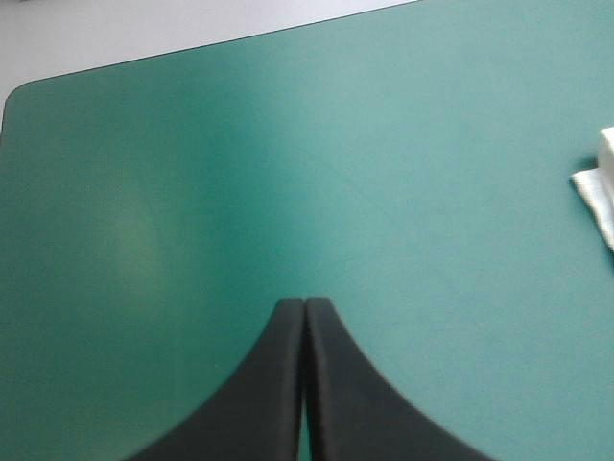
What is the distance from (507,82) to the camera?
52.7cm

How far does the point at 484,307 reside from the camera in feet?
1.388

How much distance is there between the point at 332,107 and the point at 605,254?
305 mm

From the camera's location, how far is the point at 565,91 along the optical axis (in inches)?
20.25

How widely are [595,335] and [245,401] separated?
1.391 ft

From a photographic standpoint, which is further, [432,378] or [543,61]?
[543,61]

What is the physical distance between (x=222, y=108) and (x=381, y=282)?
0.274 meters

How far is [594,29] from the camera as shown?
1.793 ft

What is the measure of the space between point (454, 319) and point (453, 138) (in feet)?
0.629

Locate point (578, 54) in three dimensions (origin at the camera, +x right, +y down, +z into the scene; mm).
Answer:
(306, -170, 533)

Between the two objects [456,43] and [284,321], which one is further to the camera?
[456,43]

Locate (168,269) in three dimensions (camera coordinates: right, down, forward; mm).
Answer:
(-133, 62, 470)

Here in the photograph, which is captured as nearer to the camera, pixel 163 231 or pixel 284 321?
pixel 284 321

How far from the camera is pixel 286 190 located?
496mm

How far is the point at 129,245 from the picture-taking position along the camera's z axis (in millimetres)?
487

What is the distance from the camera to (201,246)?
0.477m

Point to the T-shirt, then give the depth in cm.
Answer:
(600, 187), 45.9 cm

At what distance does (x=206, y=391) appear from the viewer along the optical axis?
0.415m
